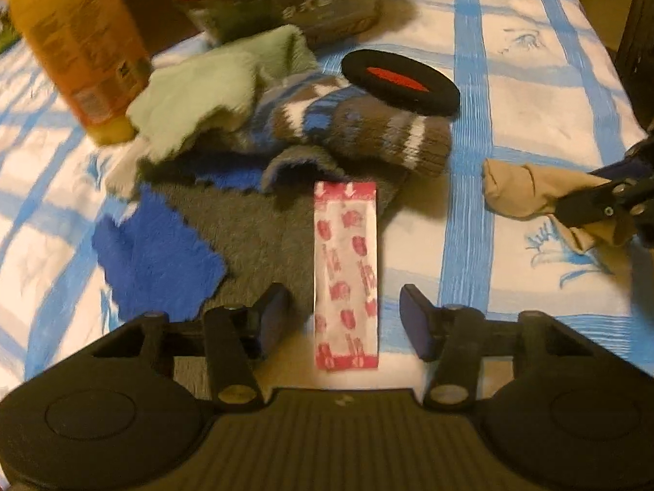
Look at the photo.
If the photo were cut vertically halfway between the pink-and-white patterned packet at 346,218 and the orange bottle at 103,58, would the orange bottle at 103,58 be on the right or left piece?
Left

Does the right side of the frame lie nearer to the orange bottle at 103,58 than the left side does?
No

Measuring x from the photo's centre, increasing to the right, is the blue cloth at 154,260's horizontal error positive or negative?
Negative

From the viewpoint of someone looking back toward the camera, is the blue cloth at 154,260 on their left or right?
Right

